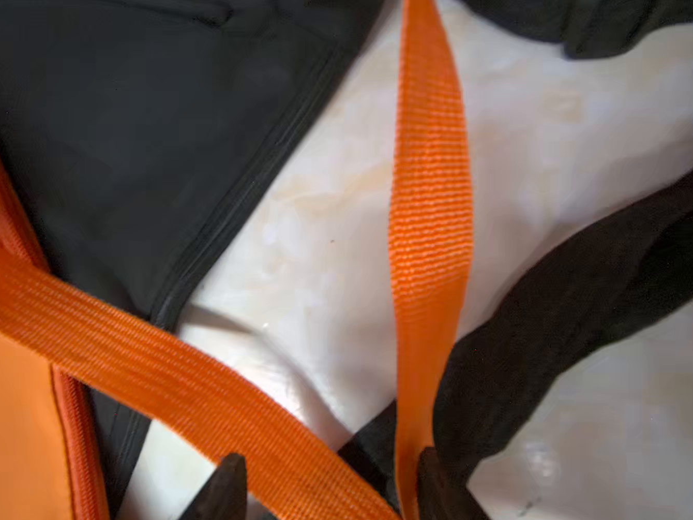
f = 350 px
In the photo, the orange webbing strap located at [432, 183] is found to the right of the gripper.
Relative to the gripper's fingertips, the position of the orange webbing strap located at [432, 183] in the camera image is higher.
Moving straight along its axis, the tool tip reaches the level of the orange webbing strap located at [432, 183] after 4.4 cm.
